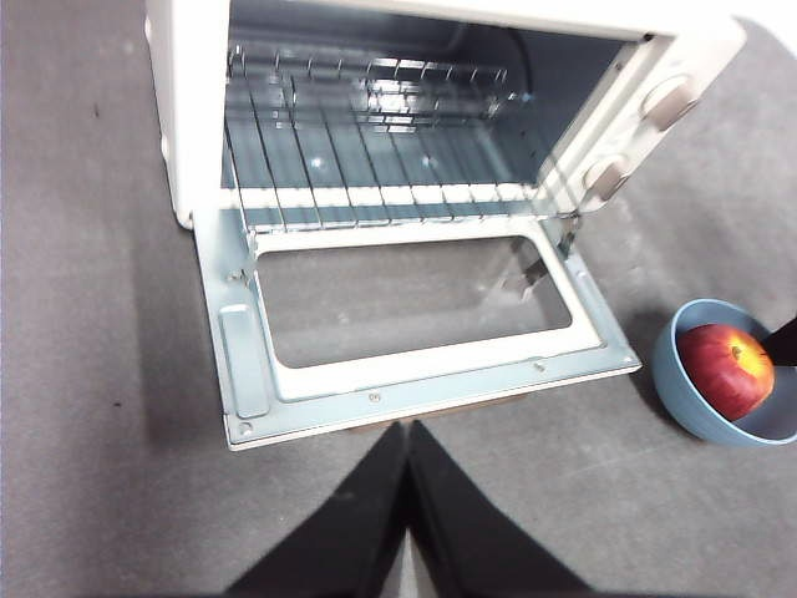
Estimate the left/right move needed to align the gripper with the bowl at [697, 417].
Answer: 21.1 cm right
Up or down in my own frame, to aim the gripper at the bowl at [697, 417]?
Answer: down
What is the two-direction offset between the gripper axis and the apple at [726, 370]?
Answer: 23.1 cm right; 12.2 cm down
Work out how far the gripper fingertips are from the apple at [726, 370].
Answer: 37.2 cm
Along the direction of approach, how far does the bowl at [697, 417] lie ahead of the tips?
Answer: 25.4 cm
